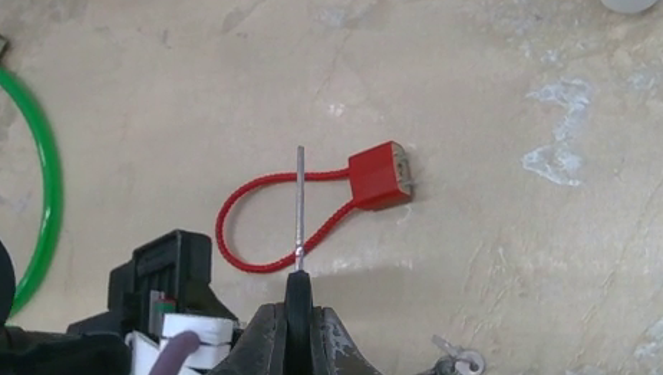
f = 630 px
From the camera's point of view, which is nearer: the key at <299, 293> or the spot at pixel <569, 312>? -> Pretty sure it's the key at <299, 293>.
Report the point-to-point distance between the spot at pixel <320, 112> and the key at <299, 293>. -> Around 28.4 cm, point to point.
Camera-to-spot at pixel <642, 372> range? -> I'd estimate 30.8 cm.
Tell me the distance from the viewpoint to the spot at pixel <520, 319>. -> Roughly 33.7 cm.
